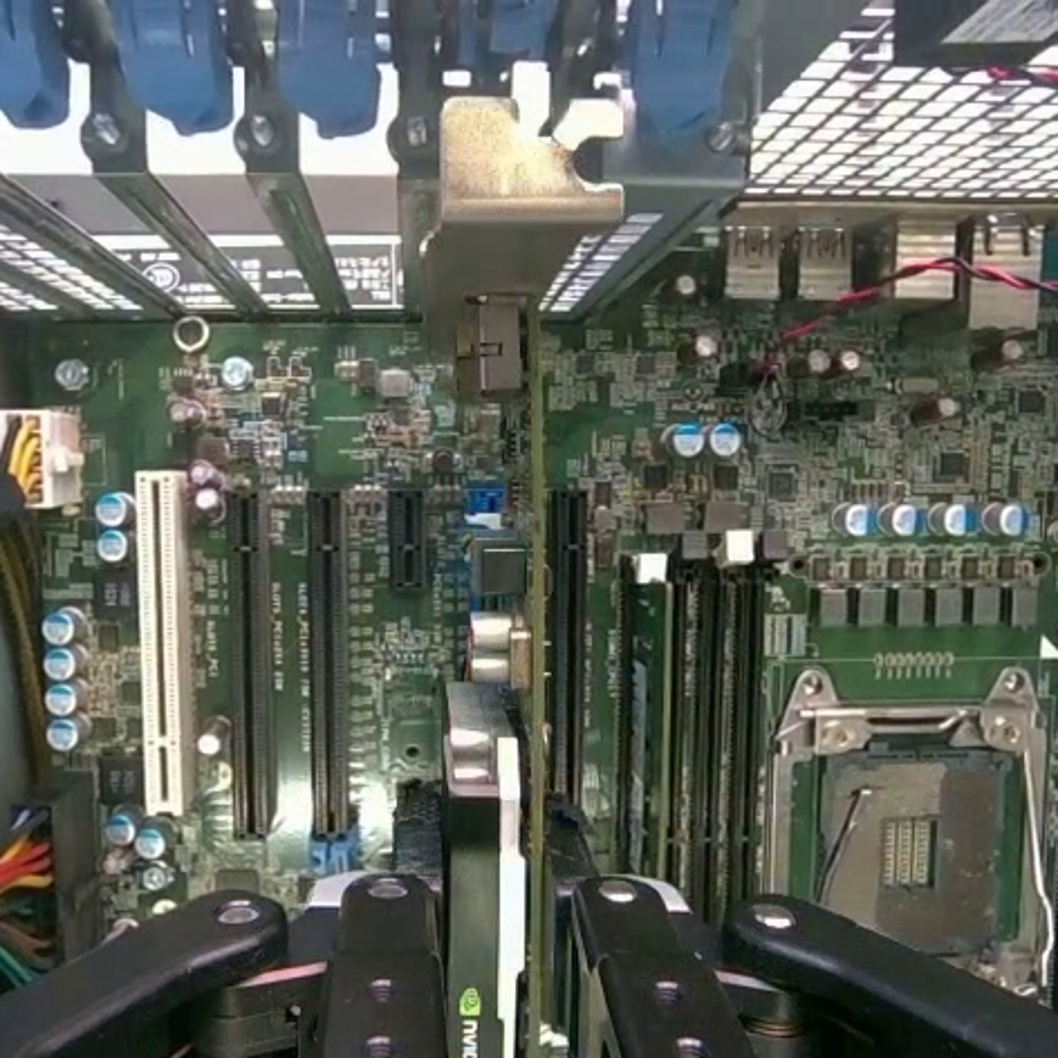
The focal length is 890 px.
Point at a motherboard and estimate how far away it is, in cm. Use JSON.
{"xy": [375, 447], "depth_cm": 22.8}
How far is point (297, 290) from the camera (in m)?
0.196
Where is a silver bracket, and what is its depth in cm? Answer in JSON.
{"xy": [503, 191], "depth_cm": 11.6}
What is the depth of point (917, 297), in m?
0.201
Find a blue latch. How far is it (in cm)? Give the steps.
Location: (173, 57)
Edges: (126, 72), (227, 55)
Apparent size = sqrt((227 - 126)^2 + (72 - 55)^2) = 102 px
Physical size ≈ 1.2 cm
Depth = focal length * physical size / apparent size = 890 * 1.2 / 102 = 10.5 cm
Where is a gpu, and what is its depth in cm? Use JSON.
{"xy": [485, 785], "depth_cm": 12.8}
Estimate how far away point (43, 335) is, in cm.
22.2
